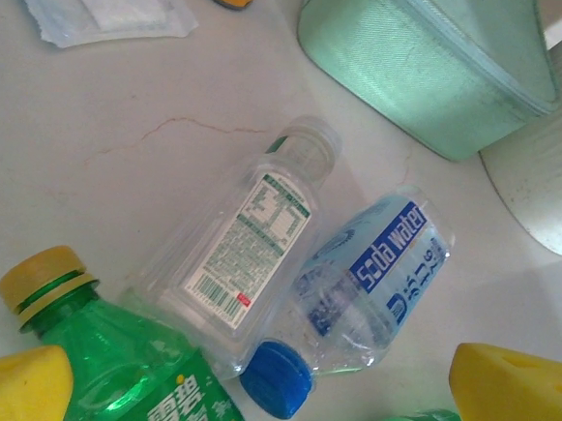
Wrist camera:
If a finger tracing straight across the picture must touch the green bottle at <148, 397> before the blue-labelled bottle at <354, 295>, does it start from the right or left? Left.
If columns are counted from the image's left edge, is the green bottle at <148, 397>'s column number minus the blue-labelled bottle at <354, 295>'s positive or negative? Negative.
If a portrait-mode effect kept the foreground crisp and blurred the background, which of the green bottle at <148, 397> or the blue-labelled bottle at <354, 295> would end up blurrier? The blue-labelled bottle.
